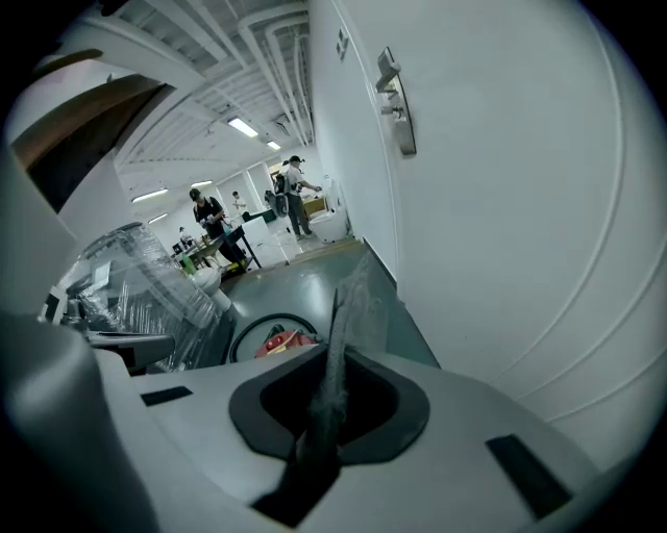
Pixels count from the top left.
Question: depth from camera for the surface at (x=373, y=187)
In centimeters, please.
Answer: I'd say 86.1cm.

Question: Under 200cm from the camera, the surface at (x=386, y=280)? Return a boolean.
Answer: true

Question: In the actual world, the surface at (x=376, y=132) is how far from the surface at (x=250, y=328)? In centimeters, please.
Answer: Roughly 145.7cm.

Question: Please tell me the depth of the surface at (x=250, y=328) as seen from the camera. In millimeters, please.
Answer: The surface at (x=250, y=328) sits about 1105mm away.

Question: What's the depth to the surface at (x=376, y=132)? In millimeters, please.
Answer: It's 543mm away.

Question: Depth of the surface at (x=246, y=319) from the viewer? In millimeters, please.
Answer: Its depth is about 1224mm.

